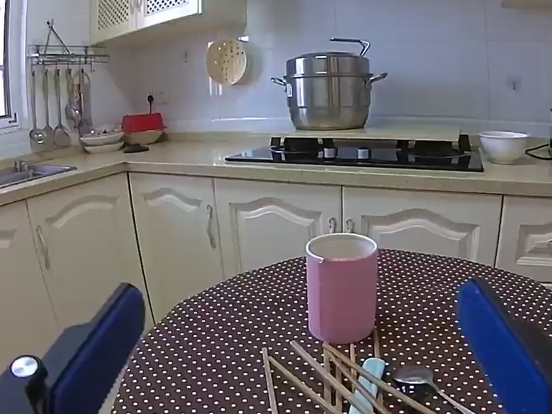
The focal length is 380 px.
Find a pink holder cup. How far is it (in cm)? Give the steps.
Pixel: (341, 287)
Endpoints: (307, 289), (376, 289)
Size in pixels = 376 - 307 = 69 px
Physical size ≈ 7.8 cm
Distance = focal length * physical size / size in pixels = 380 * 7.8 / 69 = 43.0 cm
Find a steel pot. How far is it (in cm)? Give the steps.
Pixel: (327, 91)
Endpoints: (288, 111), (370, 71)
Size in pixels = sqrt((370 - 288)^2 + (111 - 71)^2) = 91 px
Physical size ≈ 29.8 cm
Distance = focal length * physical size / size in pixels = 380 * 29.8 / 91 = 124.4 cm
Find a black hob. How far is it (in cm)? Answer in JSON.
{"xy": [358, 153], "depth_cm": 107.0}
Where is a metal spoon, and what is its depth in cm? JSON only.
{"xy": [414, 376], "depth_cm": 33.4}
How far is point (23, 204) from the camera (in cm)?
93.0
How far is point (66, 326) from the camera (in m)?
1.055
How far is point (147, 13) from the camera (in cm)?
149.8
